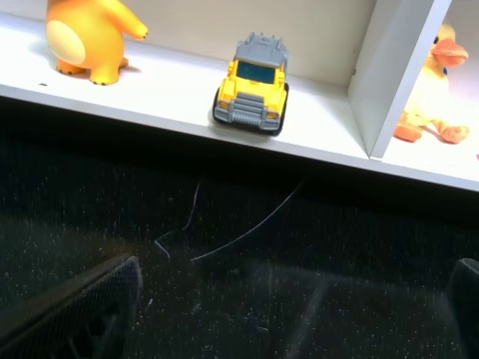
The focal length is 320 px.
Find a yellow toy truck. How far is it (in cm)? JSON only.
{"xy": [249, 101], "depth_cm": 26.0}
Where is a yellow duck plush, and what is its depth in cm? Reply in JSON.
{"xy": [425, 109], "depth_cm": 35.5}
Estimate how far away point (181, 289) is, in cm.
25.8
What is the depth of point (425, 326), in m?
0.28
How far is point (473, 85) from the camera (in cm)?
41.1
